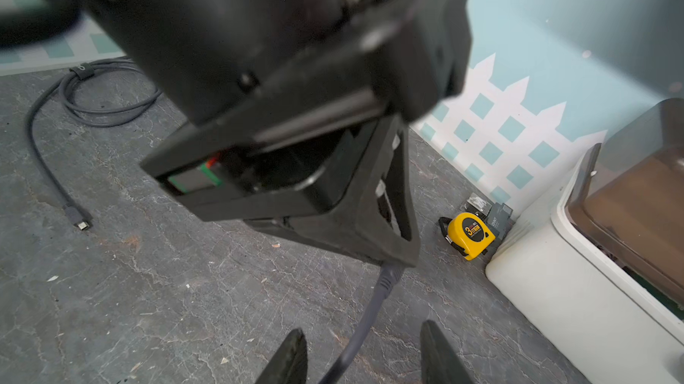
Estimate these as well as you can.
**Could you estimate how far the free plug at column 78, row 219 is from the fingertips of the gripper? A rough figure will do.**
32 cm

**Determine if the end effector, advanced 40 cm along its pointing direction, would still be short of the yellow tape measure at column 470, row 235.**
no

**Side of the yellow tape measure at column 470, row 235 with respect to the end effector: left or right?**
right

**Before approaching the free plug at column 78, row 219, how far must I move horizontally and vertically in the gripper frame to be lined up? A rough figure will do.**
left by 28 cm, down by 4 cm

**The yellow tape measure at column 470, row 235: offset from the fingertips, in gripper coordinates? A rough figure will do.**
right by 15 cm, down by 10 cm, forward by 23 cm

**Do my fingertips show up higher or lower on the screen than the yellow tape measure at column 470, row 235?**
lower

